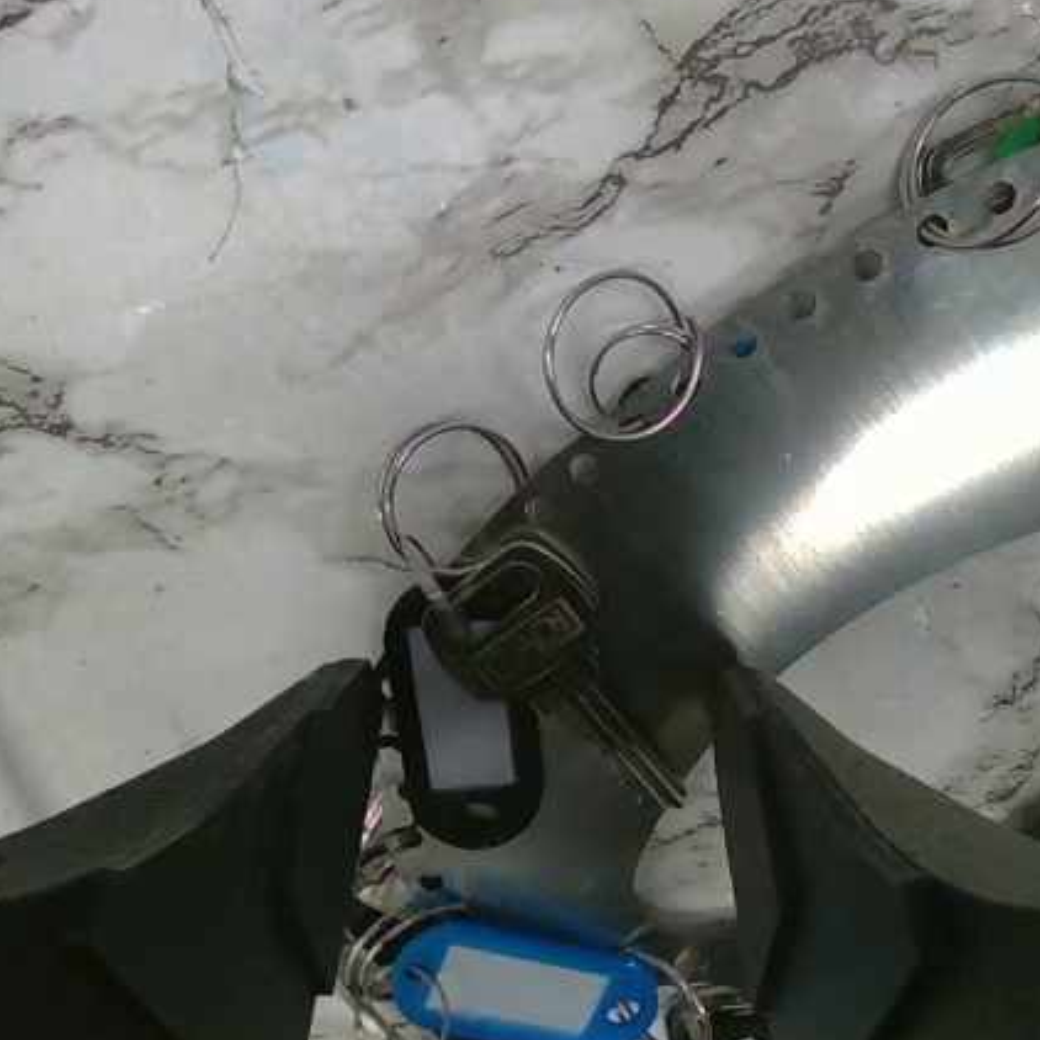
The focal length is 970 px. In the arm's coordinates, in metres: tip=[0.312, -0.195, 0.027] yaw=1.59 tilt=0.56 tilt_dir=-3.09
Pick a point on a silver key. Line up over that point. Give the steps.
Silver key: at (538, 656)
Spot straight below the gripper: (544, 680)
Offset right in the image ≈ -0.001 m
Offset up in the image ≈ 0.004 m
Image right, in the arm's axes = (cos(yaw), sin(yaw)) = (cos(1.59), sin(1.59)) = (-0.019, 1.000)
Image up, in the arm's axes = (-sin(yaw), cos(yaw)) = (-1.000, -0.019)
Move = offset right × image right + offset up × image up = -0.001 × (-0.019, 1.000) + 0.004 × (-1.000, -0.019) = (-0.004, -0.001) m
New position = tip + move = (0.312, -0.195) + (-0.004, -0.001) = (0.308, -0.196) m
Distance to move = √((-0.004)² + (-0.001)²) = 0.004 m
Already lined up (within 0.02 m)? 0.004 < 0.02, so yes
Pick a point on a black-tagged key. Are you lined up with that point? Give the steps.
Black-tagged key: at (467, 747)
Spot straight below the gripper: (544, 680)
Offset right in the image ≈ -0.012 m
Offset up in the image ≈ -0.013 m
Image right, in the arm's axes = (cos(yaw), sin(yaw)) = (cos(1.59), sin(1.59)) = (-0.019, 1.000)
Image up, in the arm's axes = (-sin(yaw), cos(yaw)) = (-1.000, -0.019)
Move = offset right × image right + offset up × image up = -0.012 × (-0.019, 1.000) + (-0.013) × (-1.000, -0.019) = (0.013, -0.012) m
New position = tip + move = (0.312, -0.195) + (0.013, -0.012) = (0.325, -0.207) m
Distance to move = √(0.013² + (-0.012)²) = 0.018 m
Lined up (within 0.02 m)? 0.018 < 0.02, so yes
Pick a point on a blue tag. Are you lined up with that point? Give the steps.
Blue tag: at (516, 989)
Spot straight below the gripper: (544, 680)
Offset right in the image ≈ -0.006 m
Offset up in the image ≈ -0.062 m
Image right, in the arm's axes = (cos(yaw), sin(yaw)) = (cos(1.59), sin(1.59)) = (-0.019, 1.000)
Image up, in the arm's axes = (-sin(yaw), cos(yaw)) = (-1.000, -0.019)
Move = offset right × image right + offset up × image up = -0.006 × (-0.019, 1.000) + (-0.062) × (-1.000, -0.019) = (0.062, -0.005) m
New position = tip + move = (0.312, -0.195) + (0.062, -0.005) = (0.374, -0.200) m
Distance to move = √(0.062² + (-0.005)²) = 0.062 m
Lined up (within 0.02 m)? 0.062 ≥ 0.02, so no
